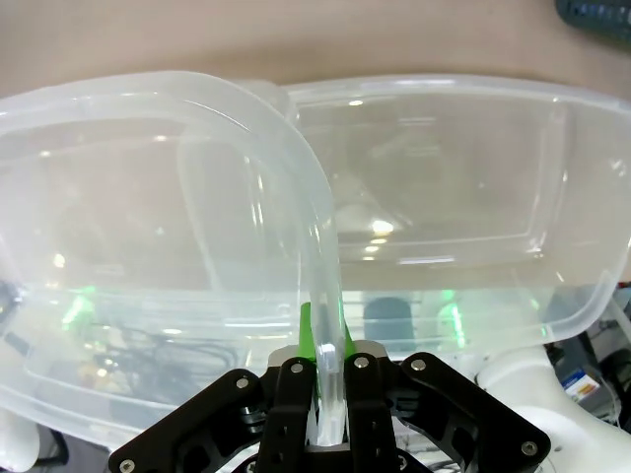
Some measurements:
[request] Tell me how far into the scene the spot at pixel column 354, row 110 sits, measured from the camera. (Unit: inches)
[reply] Judging by eye, the spot at pixel column 354, row 110 is 10.7 inches from the camera.
[request] Guess how far the tub @ column 149, row 197 is from the lens. (Unit: inches)
[reply] The tub @ column 149, row 197 is at a depth of 11.7 inches.
[request] Between the spot at pixel column 354, row 110 and the tub @ column 149, row 197, what's the distance in inches?
[reply] The actual distance between the spot at pixel column 354, row 110 and the tub @ column 149, row 197 is close to 7.6 inches.
[request] Can you tell how far the spot at pixel column 608, row 120 is from the camera in inches?
[reply] The range from the camera to the spot at pixel column 608, row 120 is 9.6 inches.
